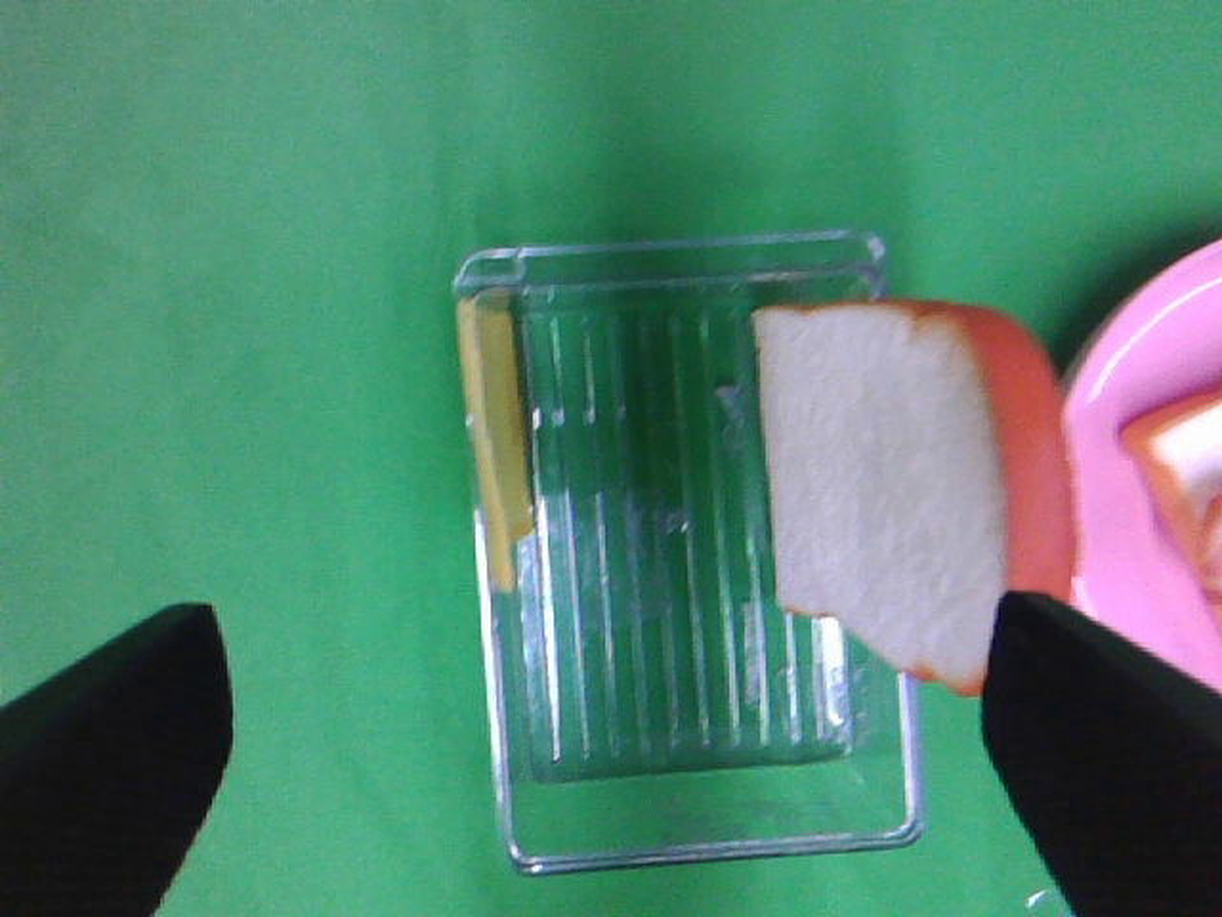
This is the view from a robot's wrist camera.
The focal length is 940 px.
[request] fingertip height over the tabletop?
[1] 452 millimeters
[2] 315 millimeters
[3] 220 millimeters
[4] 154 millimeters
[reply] [3]
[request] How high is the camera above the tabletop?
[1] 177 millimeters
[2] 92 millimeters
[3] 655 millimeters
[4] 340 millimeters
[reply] [4]
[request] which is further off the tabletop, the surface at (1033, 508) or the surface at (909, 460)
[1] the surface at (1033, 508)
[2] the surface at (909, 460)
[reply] [1]
